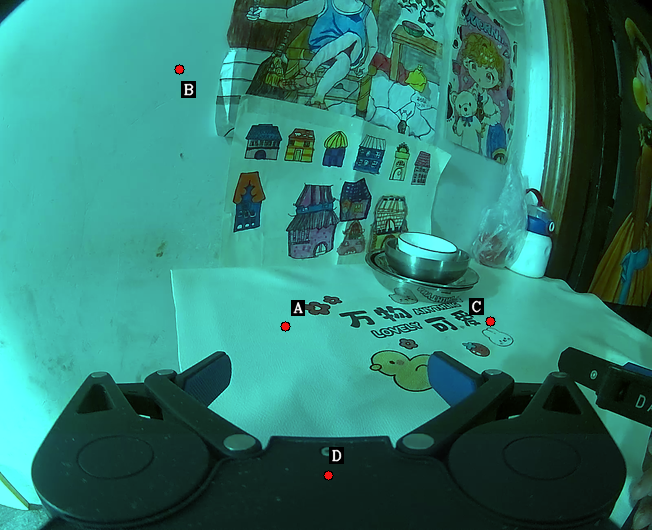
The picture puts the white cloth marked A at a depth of 11.4 inches.
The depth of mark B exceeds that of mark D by 8.7 inches.
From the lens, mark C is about 14.0 inches away.
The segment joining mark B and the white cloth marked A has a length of 13.0 inches.
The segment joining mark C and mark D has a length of 14.7 inches.
